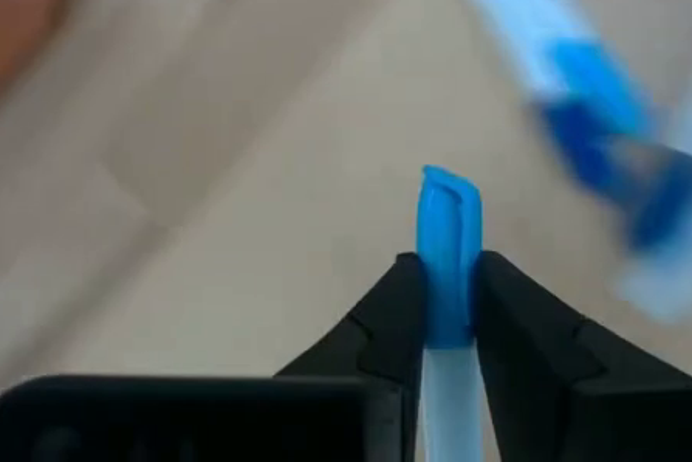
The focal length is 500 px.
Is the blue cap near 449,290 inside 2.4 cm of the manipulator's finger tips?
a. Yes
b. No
a
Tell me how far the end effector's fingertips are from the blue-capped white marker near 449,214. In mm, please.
16 mm.
